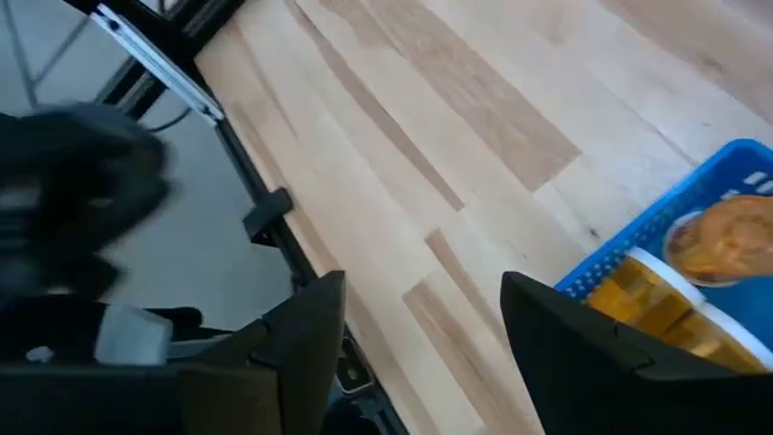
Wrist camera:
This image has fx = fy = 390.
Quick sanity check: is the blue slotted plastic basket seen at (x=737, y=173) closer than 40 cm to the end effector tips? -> Yes.
